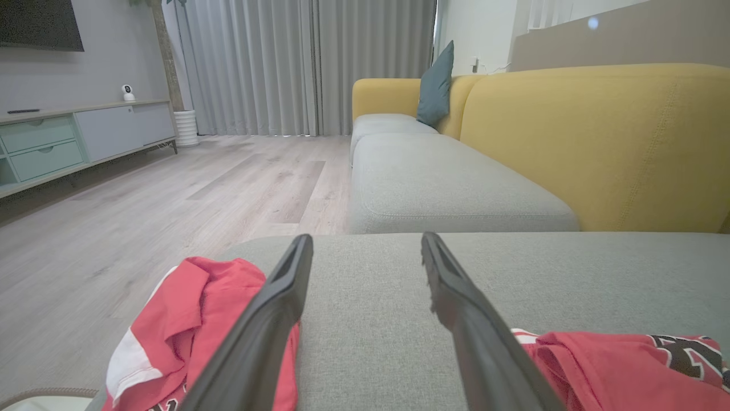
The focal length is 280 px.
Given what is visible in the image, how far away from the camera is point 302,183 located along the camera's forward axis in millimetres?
1906

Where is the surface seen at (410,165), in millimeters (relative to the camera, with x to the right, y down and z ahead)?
(150, -173, 911)

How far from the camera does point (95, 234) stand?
1.228 meters

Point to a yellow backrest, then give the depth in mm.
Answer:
(599, 143), 663 mm

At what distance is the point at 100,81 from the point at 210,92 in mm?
1435

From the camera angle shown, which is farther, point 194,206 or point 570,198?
point 194,206

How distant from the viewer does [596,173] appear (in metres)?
0.669

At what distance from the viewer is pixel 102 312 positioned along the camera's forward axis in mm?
804

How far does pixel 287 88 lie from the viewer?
3488 millimetres

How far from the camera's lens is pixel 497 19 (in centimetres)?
178.5

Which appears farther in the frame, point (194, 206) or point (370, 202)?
point (194, 206)

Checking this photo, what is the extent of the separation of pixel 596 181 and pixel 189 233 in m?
1.490

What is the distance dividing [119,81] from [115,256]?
220.5 centimetres

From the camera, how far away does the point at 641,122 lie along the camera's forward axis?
564 mm

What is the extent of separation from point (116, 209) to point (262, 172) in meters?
0.933

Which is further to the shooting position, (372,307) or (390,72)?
(390,72)

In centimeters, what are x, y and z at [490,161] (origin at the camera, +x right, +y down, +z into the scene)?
(46.1, -20.7, 101.9)

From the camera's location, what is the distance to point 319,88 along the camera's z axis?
351.0 cm
